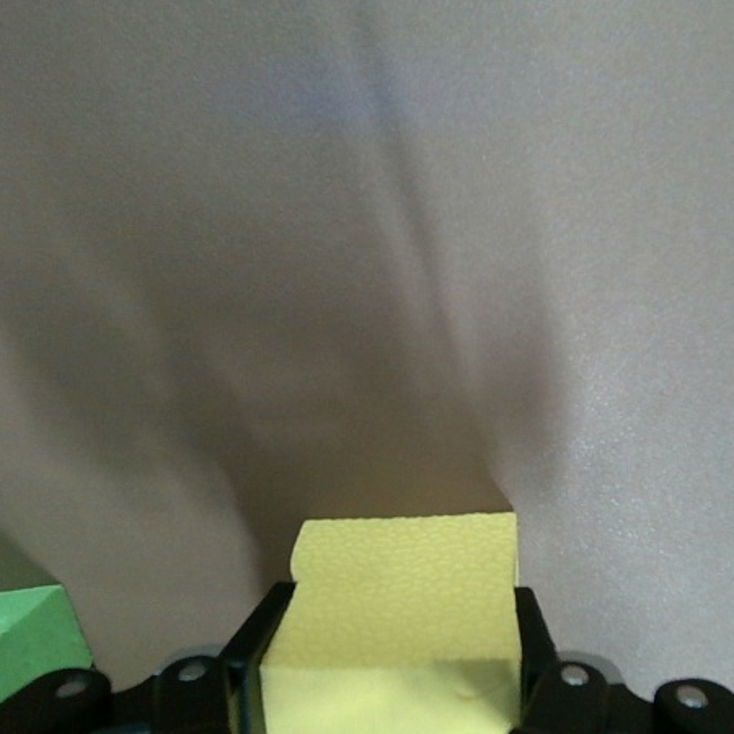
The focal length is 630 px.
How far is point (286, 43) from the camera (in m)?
0.141
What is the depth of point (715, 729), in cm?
9.8
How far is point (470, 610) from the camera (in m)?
0.132
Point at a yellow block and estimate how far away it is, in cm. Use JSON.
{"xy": [392, 664], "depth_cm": 11.8}
